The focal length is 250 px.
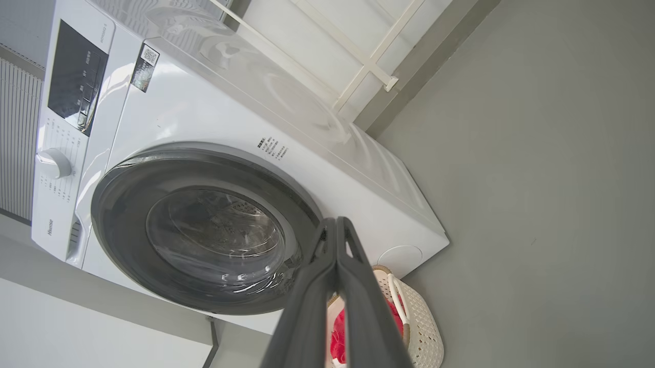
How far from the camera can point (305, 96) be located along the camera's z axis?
0.739m

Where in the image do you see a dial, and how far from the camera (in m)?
(51, 164), 0.441 m

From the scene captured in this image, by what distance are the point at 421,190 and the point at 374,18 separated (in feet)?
3.082

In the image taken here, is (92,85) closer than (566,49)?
Yes

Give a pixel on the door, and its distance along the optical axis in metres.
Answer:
[205, 236], 0.608 metres

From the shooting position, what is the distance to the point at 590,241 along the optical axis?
389mm

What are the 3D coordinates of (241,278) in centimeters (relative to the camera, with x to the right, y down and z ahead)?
(-23.0, 25.3, 65.2)

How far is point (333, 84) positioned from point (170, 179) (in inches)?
43.76

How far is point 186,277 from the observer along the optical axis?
0.617 metres

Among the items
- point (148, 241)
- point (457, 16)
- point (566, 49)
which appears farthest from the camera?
point (457, 16)

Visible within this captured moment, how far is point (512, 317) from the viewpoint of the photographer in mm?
422

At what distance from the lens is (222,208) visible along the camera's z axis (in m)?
0.551

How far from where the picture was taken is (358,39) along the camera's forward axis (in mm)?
1312

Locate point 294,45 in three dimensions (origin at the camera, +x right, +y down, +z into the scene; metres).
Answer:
(-0.165, -0.677, 1.287)

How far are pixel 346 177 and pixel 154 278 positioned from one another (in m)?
0.517

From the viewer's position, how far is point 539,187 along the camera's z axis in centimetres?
50.9

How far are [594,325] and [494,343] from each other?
151 mm

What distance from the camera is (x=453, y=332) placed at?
494mm

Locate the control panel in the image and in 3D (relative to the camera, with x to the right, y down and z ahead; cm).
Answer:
[77, 77], at (-39.2, -16.9, 39.0)

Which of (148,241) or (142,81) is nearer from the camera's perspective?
(142,81)
